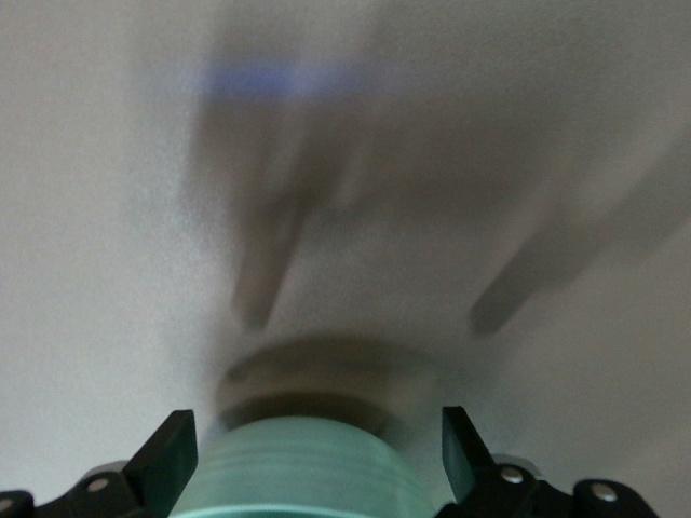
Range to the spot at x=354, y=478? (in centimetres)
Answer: 15.6 cm, roughly.
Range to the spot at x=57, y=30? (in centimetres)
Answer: 10.8 cm, roughly.
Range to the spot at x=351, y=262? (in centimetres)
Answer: 14.8 cm, roughly.
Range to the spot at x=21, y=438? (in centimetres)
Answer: 22.8 cm, roughly.
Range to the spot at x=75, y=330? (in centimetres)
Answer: 17.6 cm, roughly.
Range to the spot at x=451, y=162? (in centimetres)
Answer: 12.4 cm, roughly.
